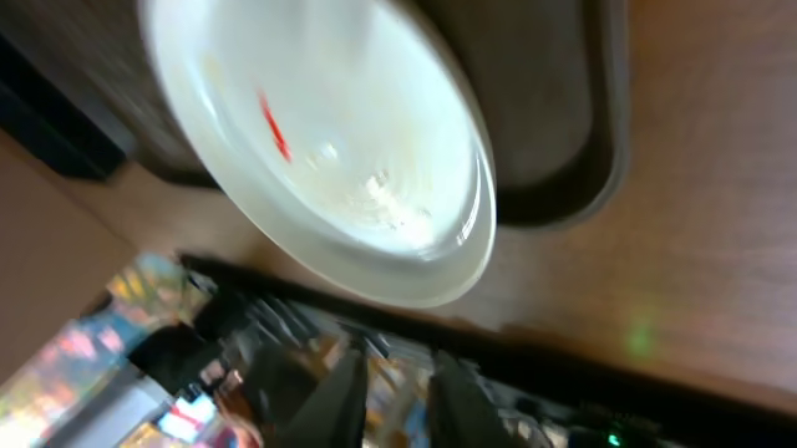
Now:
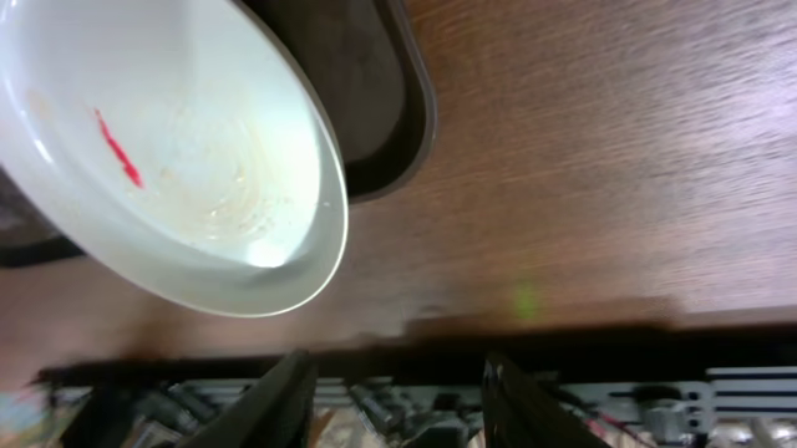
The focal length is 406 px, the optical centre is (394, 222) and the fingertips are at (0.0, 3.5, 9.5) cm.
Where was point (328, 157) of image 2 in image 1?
[481, 191]
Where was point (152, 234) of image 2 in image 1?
[292, 200]
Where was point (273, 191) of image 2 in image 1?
[413, 200]
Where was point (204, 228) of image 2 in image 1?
[339, 209]
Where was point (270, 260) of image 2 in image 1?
[393, 252]
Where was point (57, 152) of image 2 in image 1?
[220, 111]
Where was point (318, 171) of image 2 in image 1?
[463, 195]
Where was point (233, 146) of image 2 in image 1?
[384, 152]
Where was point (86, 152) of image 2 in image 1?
[245, 118]
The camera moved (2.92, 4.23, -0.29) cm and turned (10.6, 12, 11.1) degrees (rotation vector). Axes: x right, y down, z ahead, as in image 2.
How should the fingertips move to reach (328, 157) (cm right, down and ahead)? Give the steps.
Match in image 1: (481, 191)
Lens distortion: small
Without the rotation = (481, 191) rotated by (-10.6, -12, -11.1) degrees = (395, 258)
Shift in y = 258 − 157 = 101 px
Pixels from centre = 258 − 222 = 36 px
Depth = (focal length × move down − pixels from centre × move ahead) / shift = (406 × 4.23 − 36 × (-0.29)) / 101 = (1717.38 − (-10.44)) / 101 = 1727.82 / 101 = 17.1 cm
Right of the camera = (x − centre x) × depth / focal length = (328 − 394) × 17.1 / 406 = -2.8 cm
Down from the camera = (y − centre y) × depth / focal length = (157 − 222) × 17.1 / 406 = -2.7 cm
Offset = (right, down, depth) − fingertips = (-2.8, -2.7, 17.1) − (0.0, 3.5, 9.5) = (-2.8, -6.2, 7.6) cm
Is that point where the fingertips would close? no
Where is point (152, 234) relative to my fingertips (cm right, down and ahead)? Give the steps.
Match in image 1: (292, 200)
Lens distortion: small
Without the rotation = (292, 200) rotated by (-10.6, -12, -11.1) degrees = (198, 307)
Shift in y = 307 − 234 = 73 px
Pixels from centre = 307 − 222 = 85 px
Depth = (focal length × move down − pixels from centre × move ahead) / shift = (406 × 4.23 − 85 × (-0.29)) / 73 = (1717.38 − (-24.65)) / 73 = 1742.03 / 73 = 23.9 cm
Right of the camera ≈ -14.5 cm
Down from the camera ≈ 0.7 cm
Offset = (right, down, depth) − fingertips = (-14.5, 0.7, 23.9) − (0.0, 3.5, 9.5) = (-14.5, -2.8, 14.4) cm
Is that point where the fingertips would close? no
